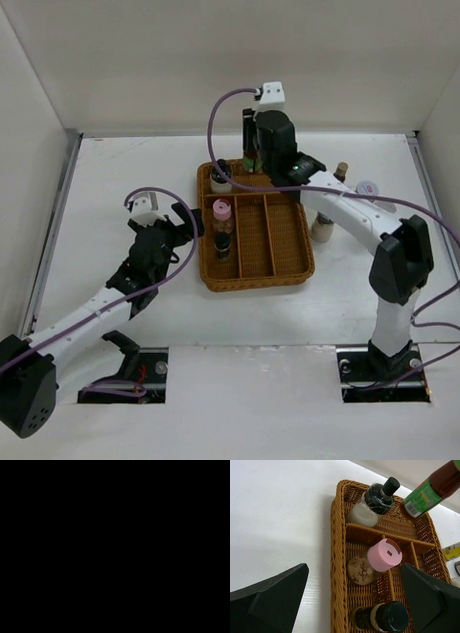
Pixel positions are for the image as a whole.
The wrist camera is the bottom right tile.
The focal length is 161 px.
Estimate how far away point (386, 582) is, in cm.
30.9
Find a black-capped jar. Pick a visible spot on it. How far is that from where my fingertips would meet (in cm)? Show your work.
Where the fingertips would meet: pixel (353, 567), depth ≈ 14.9 cm
Black-capped jar: pixel (390, 616), depth ≈ 20.6 cm
Ahead = object depth − fingertip depth = 20.6 − 14.9 = 5.7 cm
Right of the fingertips ≈ 4.6 cm
Down from the fingertips ≈ 7.0 cm
Distance = √(ahead² + right² + down²) = √(5.7² + 4.6² + 7.0²) = 10.1 cm
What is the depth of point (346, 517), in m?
0.365
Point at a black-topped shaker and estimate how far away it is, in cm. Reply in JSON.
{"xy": [372, 503], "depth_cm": 29.8}
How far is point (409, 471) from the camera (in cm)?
57.9
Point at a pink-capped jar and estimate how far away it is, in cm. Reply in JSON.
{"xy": [383, 555], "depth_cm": 24.5}
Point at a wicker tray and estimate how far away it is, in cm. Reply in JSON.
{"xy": [338, 572], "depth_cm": 25.9}
